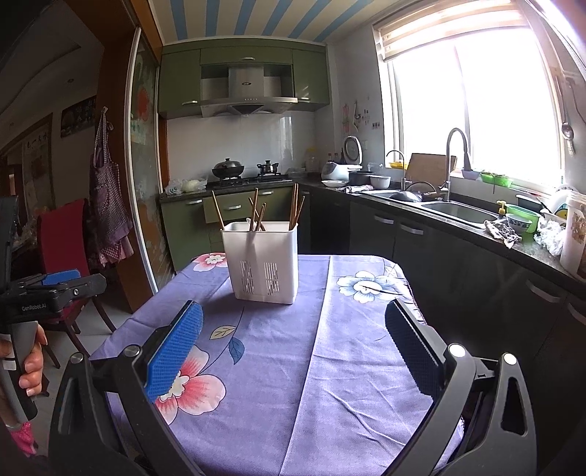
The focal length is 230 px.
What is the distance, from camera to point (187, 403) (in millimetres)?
225

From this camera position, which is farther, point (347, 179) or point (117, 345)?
point (347, 179)

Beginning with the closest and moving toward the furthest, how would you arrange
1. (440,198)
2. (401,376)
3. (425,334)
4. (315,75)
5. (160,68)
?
(425,334), (401,376), (440,198), (160,68), (315,75)

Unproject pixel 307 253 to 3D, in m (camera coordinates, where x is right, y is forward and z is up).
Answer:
(0.156, 2.122, -0.110)

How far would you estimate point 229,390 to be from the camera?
0.840ft

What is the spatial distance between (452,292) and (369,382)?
64.6 centimetres

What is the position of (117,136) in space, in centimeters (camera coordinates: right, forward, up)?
(-111.6, 101.0, 68.1)

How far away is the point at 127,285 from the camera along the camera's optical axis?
53.48 inches

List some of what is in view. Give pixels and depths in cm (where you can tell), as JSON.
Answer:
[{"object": "purple flowered tablecloth", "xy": [347, 348], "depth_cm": 32.5}, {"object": "white slotted utensil holder", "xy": [264, 260], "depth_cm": 42.2}, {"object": "sink", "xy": [453, 212]}, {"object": "red chair", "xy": [61, 237]}]

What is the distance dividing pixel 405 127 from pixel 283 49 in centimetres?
149.4

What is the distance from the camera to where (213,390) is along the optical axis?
253 mm

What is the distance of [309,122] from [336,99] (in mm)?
520

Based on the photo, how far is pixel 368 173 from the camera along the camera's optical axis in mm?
1491

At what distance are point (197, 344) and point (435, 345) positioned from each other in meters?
0.377

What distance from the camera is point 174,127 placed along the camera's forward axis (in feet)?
6.574

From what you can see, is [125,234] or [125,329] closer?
[125,329]

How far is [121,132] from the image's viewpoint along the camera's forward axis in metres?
1.006

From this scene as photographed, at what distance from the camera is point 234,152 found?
231.9 centimetres
